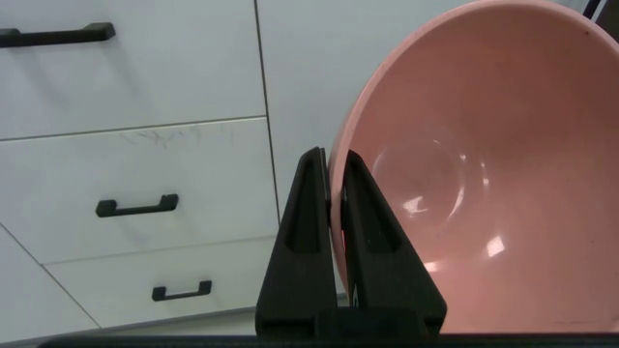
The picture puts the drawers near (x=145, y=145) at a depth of 38.6 cm.
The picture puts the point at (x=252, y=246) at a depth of 52.9 cm.
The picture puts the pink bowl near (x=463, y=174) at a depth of 17.2 cm.
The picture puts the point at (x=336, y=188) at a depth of 9.9 cm.
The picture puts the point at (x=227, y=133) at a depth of 39.1 cm.
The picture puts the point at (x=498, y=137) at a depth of 16.1 cm.
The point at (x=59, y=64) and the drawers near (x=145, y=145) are 11.3 cm apart.
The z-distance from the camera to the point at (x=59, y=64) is 31.8 cm.
